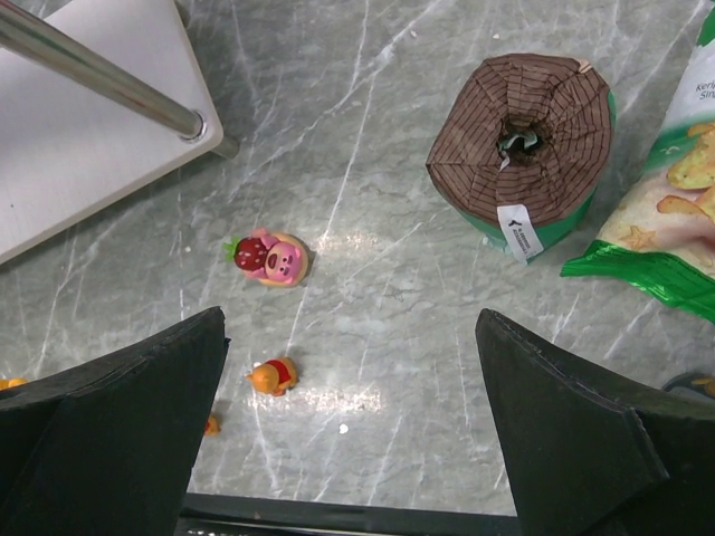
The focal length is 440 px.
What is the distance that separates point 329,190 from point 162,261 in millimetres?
200

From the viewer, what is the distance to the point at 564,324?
1.247ft

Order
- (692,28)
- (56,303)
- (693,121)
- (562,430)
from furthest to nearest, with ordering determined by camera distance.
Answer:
1. (56,303)
2. (692,28)
3. (693,121)
4. (562,430)

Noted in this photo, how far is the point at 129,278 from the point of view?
0.480 meters

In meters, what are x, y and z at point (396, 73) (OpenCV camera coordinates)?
(0.029, -0.185, 0.421)

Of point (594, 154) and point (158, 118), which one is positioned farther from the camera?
point (158, 118)

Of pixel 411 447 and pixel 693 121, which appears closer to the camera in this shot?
pixel 693 121

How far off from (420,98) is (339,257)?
169 mm

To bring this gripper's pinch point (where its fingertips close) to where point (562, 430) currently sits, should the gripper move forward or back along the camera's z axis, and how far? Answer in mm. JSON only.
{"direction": "back", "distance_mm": 65}

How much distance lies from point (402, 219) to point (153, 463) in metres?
0.338

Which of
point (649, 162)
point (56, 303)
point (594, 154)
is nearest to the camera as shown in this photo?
point (594, 154)

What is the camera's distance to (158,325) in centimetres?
47.0

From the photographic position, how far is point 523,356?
0.343 feet

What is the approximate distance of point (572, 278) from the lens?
38.0cm

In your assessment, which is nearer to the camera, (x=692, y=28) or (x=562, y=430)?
(x=562, y=430)

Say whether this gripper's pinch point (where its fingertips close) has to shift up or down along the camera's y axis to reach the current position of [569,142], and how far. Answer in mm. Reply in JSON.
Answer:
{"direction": "up", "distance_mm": 97}

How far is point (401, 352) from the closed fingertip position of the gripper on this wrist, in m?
0.272

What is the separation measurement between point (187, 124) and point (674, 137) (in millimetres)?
381

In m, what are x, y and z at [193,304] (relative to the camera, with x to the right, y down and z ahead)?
(-0.181, 0.041, 0.461)

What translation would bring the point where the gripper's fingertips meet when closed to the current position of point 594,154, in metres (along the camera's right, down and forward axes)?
(0.147, -0.087, 0.121)

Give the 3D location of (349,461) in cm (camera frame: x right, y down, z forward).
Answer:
(-1.6, 18.8, 41.9)

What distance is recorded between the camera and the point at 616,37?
1.240 ft

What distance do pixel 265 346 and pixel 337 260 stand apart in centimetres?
11.4

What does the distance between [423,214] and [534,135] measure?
0.131 m

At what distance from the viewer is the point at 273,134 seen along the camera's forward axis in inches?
17.59

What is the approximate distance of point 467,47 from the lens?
0.406m

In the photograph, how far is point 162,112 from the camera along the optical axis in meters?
0.343
